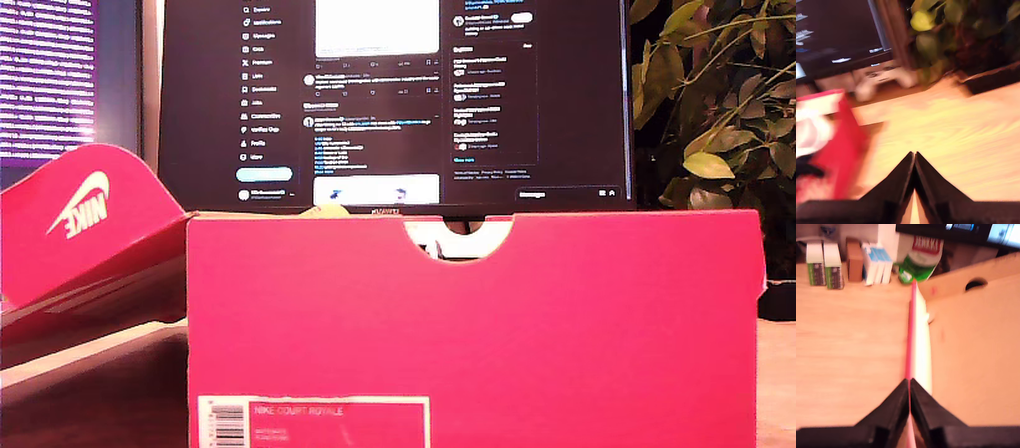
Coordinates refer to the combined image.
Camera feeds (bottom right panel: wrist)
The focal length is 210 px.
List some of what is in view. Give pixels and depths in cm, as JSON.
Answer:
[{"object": "green packet", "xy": [919, 256], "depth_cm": 55.6}]

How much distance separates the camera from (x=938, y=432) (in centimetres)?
6.2

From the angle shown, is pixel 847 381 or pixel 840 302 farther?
pixel 840 302

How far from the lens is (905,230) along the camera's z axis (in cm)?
46.1

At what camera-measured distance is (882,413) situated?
88 millimetres

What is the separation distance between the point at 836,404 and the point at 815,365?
7.0cm

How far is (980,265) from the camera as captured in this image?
0.35 metres

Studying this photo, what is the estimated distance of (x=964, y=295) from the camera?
0.36 meters

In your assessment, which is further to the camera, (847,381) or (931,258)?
(931,258)

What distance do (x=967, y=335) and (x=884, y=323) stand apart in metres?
0.15

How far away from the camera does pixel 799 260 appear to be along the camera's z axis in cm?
53.2

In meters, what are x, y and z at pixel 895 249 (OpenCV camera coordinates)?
(-0.033, -0.232, 0.570)

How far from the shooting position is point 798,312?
1.197 feet

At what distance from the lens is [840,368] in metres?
0.28

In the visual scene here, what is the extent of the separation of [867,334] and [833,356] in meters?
0.07

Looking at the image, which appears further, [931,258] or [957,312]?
[931,258]

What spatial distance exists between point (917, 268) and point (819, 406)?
43.2 cm

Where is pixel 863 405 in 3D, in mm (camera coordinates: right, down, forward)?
(-52, 82, 246)
